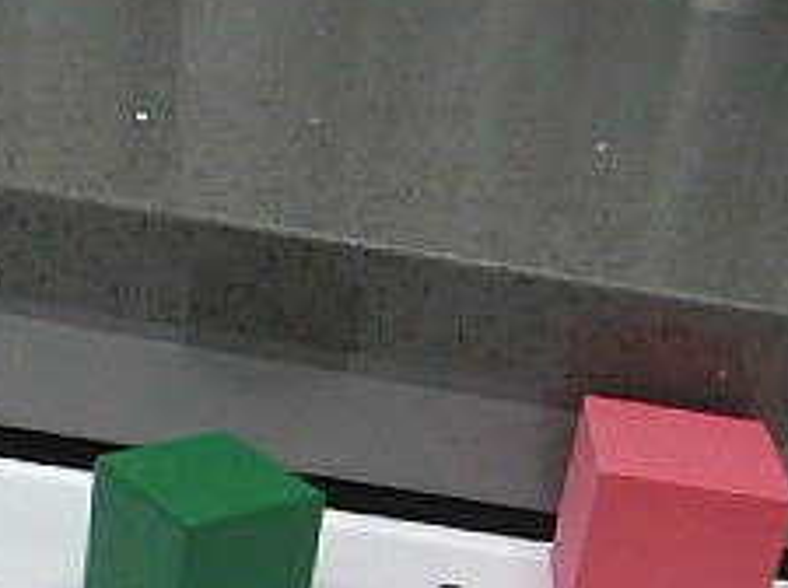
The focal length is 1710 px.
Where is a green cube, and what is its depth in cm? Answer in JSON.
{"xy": [201, 523], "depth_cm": 46.2}
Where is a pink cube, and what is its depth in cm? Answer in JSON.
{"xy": [674, 516], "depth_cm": 50.8}
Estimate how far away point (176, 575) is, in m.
0.465
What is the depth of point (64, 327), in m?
0.575
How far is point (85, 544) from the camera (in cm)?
54.4
